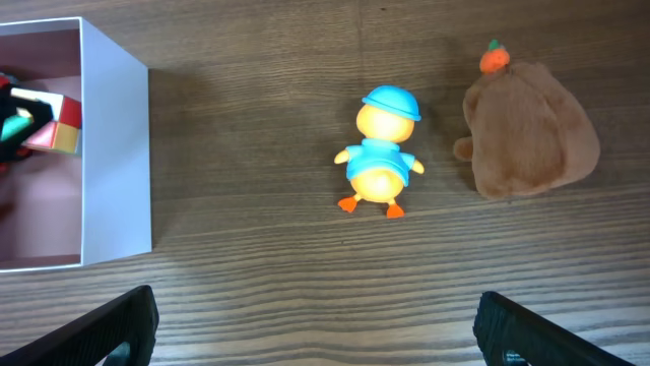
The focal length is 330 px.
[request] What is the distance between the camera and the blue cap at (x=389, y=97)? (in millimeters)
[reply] That's 280 millimeters.
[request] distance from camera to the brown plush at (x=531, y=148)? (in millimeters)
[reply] Looks like 243 millimeters.
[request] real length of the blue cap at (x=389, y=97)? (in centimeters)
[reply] 4.3 centimeters or so.
